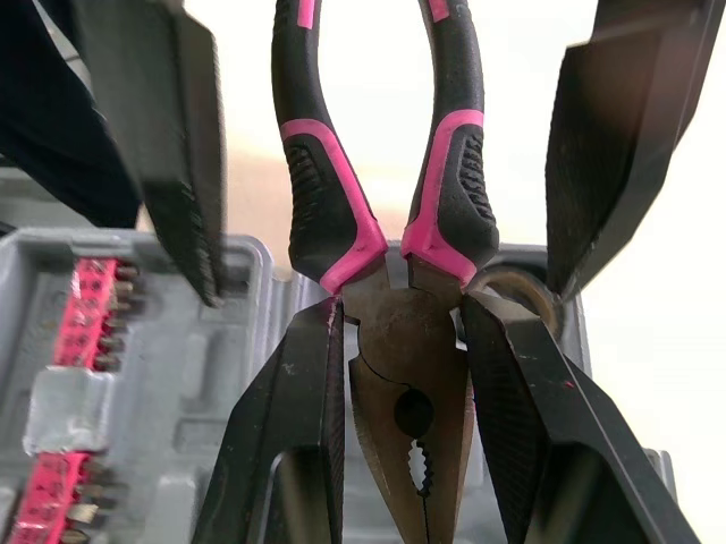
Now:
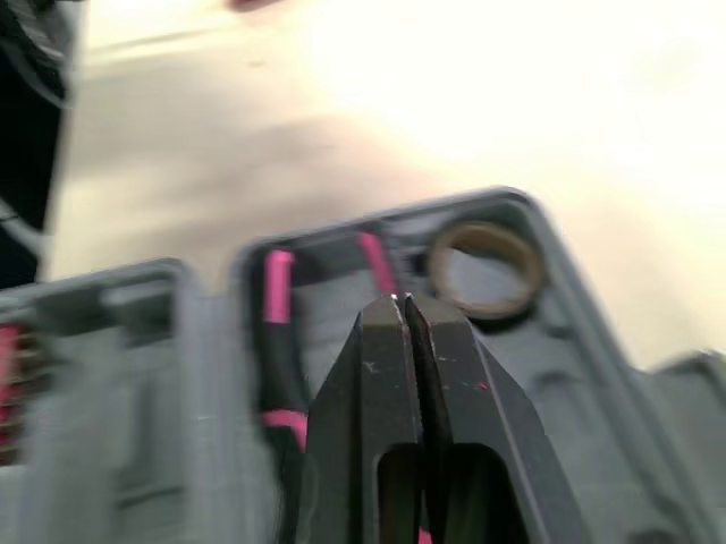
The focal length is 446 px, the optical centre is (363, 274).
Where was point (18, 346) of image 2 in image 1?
[117, 277]
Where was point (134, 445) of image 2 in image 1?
[200, 382]
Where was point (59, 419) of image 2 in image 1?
[144, 343]
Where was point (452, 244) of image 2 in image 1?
[487, 283]
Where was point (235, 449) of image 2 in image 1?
hidden
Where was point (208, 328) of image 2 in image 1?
[273, 306]
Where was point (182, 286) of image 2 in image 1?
[259, 265]
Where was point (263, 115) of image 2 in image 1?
[353, 96]
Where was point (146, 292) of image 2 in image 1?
[228, 261]
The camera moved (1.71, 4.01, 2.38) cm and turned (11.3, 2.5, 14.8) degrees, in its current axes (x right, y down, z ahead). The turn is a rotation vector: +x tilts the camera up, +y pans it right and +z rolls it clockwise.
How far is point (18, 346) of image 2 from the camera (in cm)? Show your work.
Same point in image 1: (117, 277)
Lens distortion: small
Without the rotation = (117, 277) rotated by (-11.3, -2.5, -14.8) degrees = (103, 437)
Parallax in y = 437 - 346 = 91 px
Pixels from centre = 437 - 274 = 163 px
Depth = (focal length × move down - pixels from centre × move ahead) / parallax = (446 × 4.01 - 163 × 2.38) / 91 = (1788.46 - 387.94) / 91 = 1400.52 / 91 = 15.4 cm
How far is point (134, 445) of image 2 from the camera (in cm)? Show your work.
Same point in image 1: (200, 382)
Lens distortion: small
Without the rotation = (200, 382) rotated by (-11.3, -2.5, -14.8) degrees = (212, 529)
Parallax in y = 529 - 445 = 84 px
Pixels from centre = 529 - 274 = 255 px
Depth = (focal length × move down - pixels from centre × move ahead) / parallax = (446 × 4.01 - 255 × 2.38) / 84 = (1788.46 - 606.9) / 84 = 1181.56 / 84 = 14.1 cm
